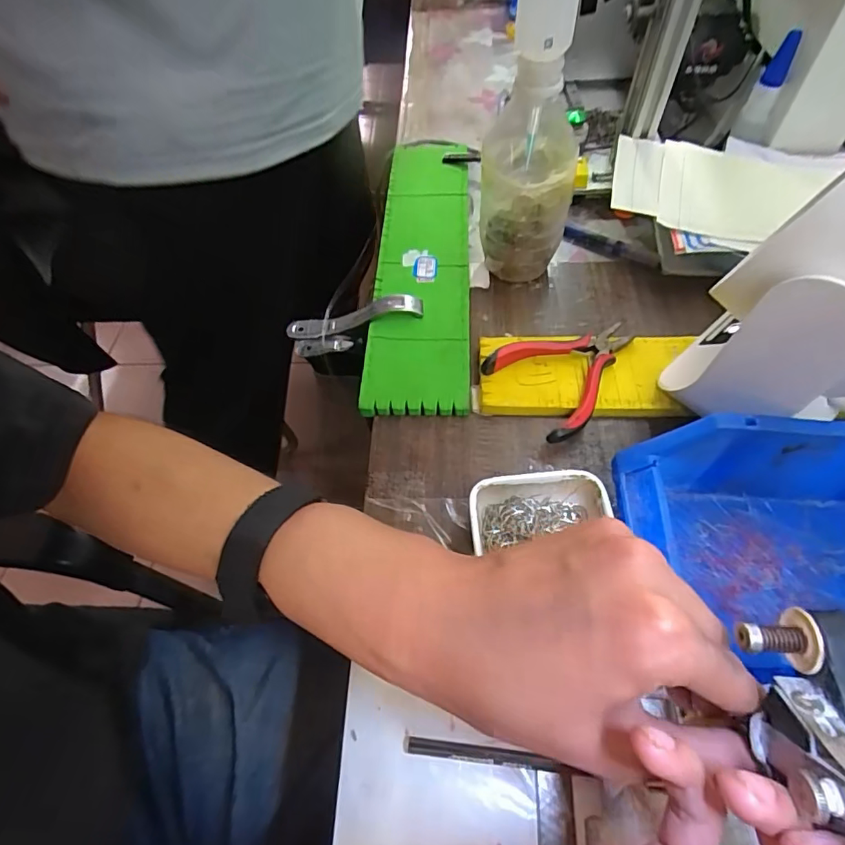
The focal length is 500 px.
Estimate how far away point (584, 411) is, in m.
0.358
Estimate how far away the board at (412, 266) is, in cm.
46.3
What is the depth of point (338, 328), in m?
0.425
